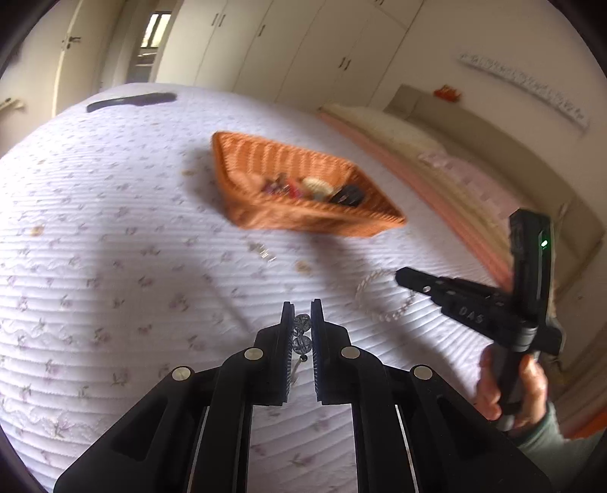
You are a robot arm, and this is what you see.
The picture puts the spot at (x=380, y=173) at a depth of 81.2 centimetres.
The vector from the spot at (x=440, y=177) to the spot at (x=290, y=413) has a length of 93.1 centimetres.
In this image, the depth of the spot at (x=311, y=70) is roughly 166.6 centimetres.
The spot at (x=290, y=413) lies at roughly 13.6 centimetres from the camera.
The depth at the spot at (x=404, y=163) is 91.3 centimetres.
The spot at (x=440, y=177) and the spot at (x=140, y=222) differ in depth, and the closer of them is the spot at (x=140, y=222).
Straight-line distance, the spot at (x=380, y=173) to the spot at (x=262, y=145): 59.9 centimetres.
As the crow flies, the spot at (x=311, y=70) to the spot at (x=404, y=163) is 151.2 centimetres.
